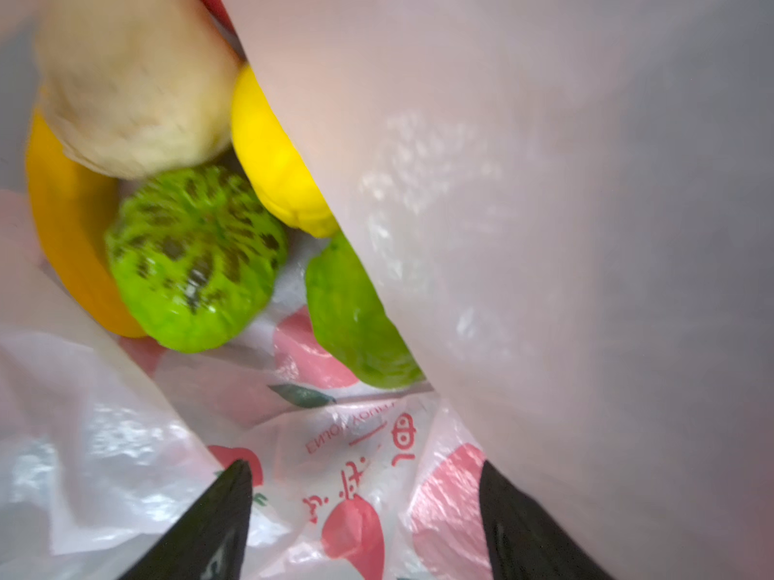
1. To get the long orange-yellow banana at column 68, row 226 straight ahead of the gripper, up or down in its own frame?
Up.
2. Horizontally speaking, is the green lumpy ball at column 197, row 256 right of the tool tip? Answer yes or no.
No.
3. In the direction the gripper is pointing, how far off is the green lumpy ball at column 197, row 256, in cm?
Approx. 5.1 centimetres.
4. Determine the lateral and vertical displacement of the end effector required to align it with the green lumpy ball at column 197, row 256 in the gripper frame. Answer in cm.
Left: 6.2 centimetres; up: 4.4 centimetres.
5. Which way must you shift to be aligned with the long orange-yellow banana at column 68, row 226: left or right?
Left.
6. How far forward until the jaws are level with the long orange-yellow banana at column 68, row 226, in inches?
Approx. 3.6 inches.
